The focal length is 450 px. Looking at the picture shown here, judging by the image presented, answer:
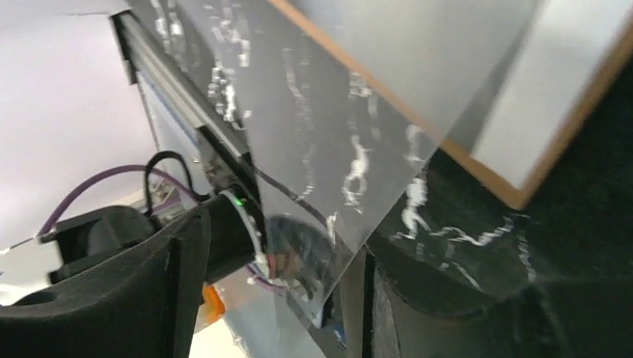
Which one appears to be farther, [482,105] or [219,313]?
[219,313]

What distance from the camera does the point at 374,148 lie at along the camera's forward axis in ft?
0.62

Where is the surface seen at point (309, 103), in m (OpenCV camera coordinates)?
(-0.004, -0.037, 0.218)

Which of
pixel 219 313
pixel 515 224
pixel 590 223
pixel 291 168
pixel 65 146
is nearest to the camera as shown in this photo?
pixel 590 223

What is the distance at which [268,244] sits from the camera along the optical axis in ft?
1.20

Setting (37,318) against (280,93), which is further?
(280,93)

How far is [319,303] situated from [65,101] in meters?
0.42

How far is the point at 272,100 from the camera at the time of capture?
0.25m

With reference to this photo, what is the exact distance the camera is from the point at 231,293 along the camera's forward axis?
652 mm

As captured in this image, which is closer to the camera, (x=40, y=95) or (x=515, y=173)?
(x=515, y=173)

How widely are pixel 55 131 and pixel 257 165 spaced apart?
0.37 metres

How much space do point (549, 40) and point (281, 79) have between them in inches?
5.84

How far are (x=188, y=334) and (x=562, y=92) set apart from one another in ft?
0.36

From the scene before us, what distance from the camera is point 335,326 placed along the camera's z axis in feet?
1.07

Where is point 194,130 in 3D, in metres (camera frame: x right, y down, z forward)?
(-0.121, -0.048, 0.439)

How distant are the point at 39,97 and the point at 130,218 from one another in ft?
0.98

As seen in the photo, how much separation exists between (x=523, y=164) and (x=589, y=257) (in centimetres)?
3.1

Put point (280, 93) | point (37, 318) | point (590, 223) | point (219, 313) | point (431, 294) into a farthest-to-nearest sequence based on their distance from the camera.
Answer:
point (219, 313), point (280, 93), point (590, 223), point (431, 294), point (37, 318)

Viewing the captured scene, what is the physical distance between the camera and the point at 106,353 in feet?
0.21

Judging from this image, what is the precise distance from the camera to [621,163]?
10.7cm

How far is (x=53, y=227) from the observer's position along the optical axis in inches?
12.12

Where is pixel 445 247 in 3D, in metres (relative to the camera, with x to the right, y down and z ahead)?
(0.050, 0.026, 0.177)

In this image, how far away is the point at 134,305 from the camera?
0.250 ft
